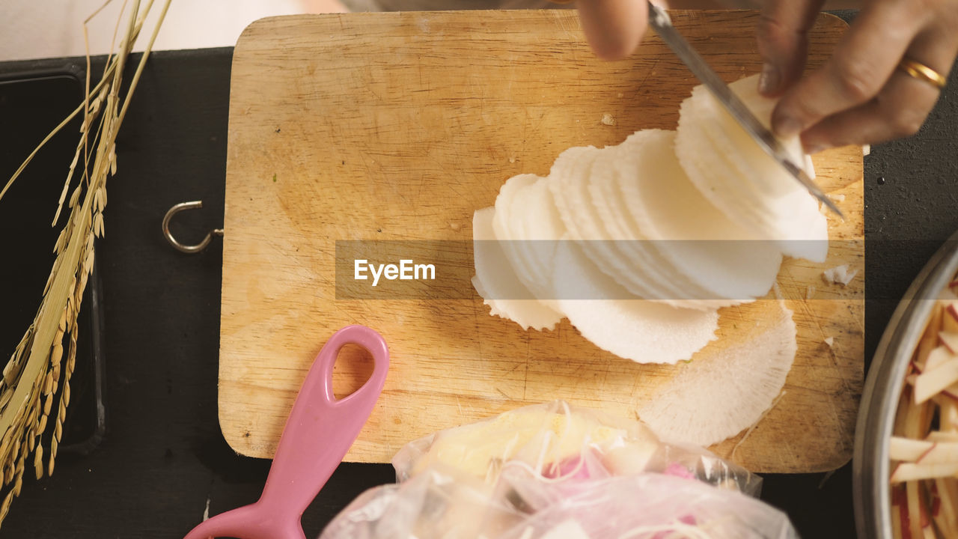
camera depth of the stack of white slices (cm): 24.0
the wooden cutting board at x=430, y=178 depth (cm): 27.3
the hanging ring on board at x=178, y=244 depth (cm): 28.7
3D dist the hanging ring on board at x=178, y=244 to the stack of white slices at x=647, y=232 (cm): 19.1
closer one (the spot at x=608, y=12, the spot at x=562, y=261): spot at x=608, y=12
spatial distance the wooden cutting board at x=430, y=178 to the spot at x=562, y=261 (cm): 6.4
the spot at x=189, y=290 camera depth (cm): 29.3
